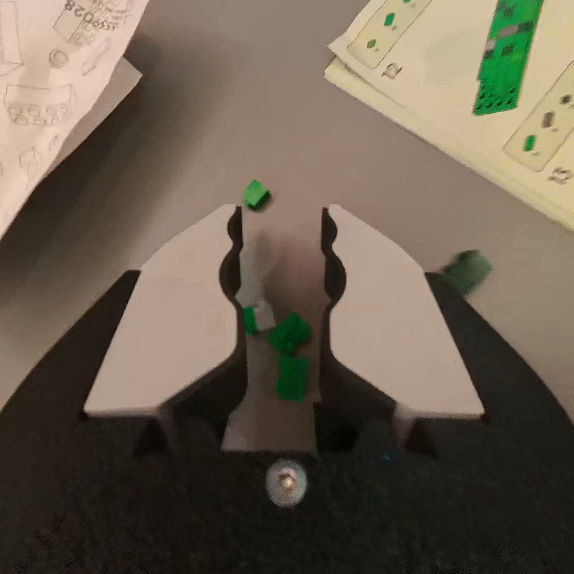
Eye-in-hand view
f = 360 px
> camera to pixel [223, 32] longer than camera to pixel [387, 272]?
Yes.
> Range to pixel [549, 73]? Answer in inches. Number only.
5.6
> Depth of pixel [245, 261] from the viewer? Answer in inches. Number only.
6.3
> So how far away from us is pixel [380, 84] in this picture? Answer in inches. Number only.
6.0
> Who's closer to the camera, pixel [427, 60] or pixel [44, 399]?
pixel [44, 399]
> Can you estimate how far pixel [387, 272] is from pixel [427, 60]? Answer in inches. Number only.
4.7
